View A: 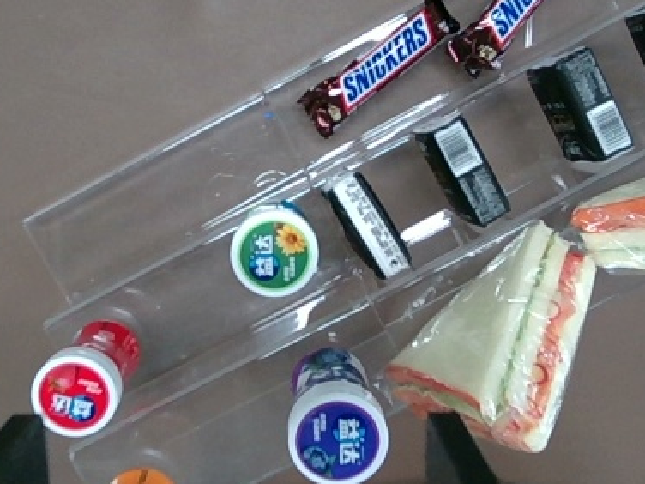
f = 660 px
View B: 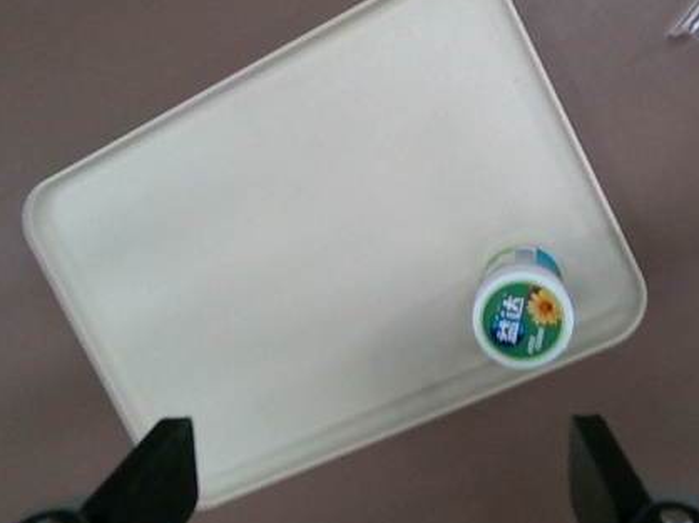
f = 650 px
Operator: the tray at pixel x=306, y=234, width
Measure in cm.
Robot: 26.1
